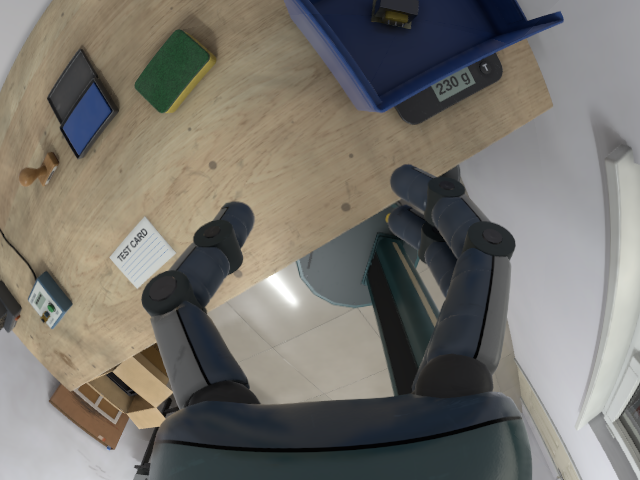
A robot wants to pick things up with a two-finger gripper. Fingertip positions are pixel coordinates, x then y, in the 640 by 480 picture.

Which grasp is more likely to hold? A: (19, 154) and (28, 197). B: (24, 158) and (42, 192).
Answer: B

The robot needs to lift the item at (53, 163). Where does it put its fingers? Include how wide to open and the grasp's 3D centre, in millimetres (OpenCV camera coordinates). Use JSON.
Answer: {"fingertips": [[27, 165], [39, 185]], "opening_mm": 48, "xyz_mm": [-473, -106, 297]}

